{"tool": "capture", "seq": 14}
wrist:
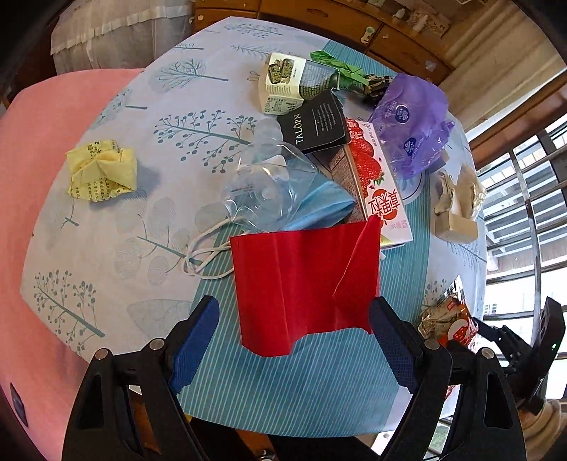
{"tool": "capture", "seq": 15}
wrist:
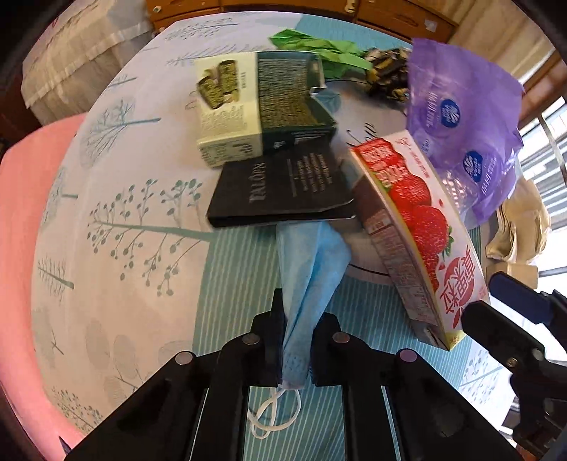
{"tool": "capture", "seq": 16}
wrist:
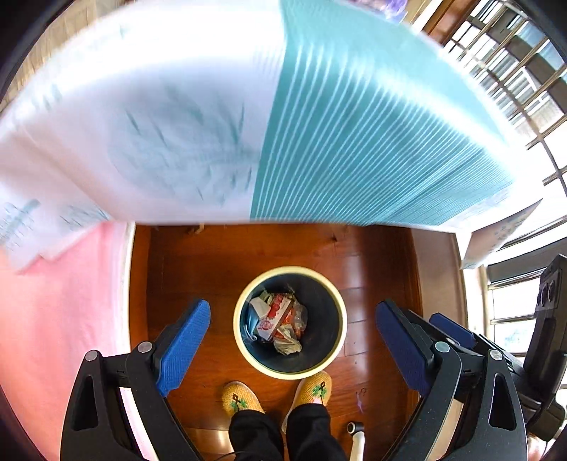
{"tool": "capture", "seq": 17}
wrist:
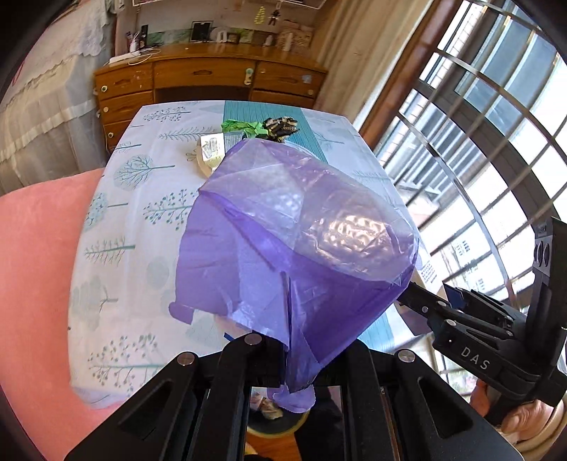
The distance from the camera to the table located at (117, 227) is 0.24 meters.
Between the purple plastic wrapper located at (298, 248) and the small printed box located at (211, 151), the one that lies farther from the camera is the small printed box.
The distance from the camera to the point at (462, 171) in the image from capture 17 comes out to 0.55 meters.
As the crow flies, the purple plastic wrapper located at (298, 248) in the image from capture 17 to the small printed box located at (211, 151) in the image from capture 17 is 0.33 meters.
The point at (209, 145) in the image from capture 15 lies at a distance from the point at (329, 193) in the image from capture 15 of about 0.07 meters.
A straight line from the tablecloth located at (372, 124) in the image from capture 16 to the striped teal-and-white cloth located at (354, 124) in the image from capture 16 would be 0.01 meters long.
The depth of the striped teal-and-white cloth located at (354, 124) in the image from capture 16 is 0.09 meters.
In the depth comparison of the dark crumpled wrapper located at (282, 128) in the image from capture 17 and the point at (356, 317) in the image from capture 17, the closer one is the point at (356, 317) in the image from capture 17.
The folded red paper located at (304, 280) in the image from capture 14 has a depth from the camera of 0.17 meters.
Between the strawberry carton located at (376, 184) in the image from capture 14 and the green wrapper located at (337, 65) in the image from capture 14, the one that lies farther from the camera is the green wrapper.
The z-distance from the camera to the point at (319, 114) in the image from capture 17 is 0.58 meters.
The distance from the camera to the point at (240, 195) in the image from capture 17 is 0.08 meters.
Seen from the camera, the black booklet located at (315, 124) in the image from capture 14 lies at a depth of 0.19 meters.
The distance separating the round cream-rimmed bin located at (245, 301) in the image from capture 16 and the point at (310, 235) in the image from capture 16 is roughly 0.38 meters.
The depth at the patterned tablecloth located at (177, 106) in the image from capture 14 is 0.20 meters.
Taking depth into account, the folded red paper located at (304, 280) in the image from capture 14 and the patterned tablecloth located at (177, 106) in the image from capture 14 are 0.24 meters apart.
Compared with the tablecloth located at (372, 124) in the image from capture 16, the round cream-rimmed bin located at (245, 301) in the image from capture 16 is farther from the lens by 0.36 meters.
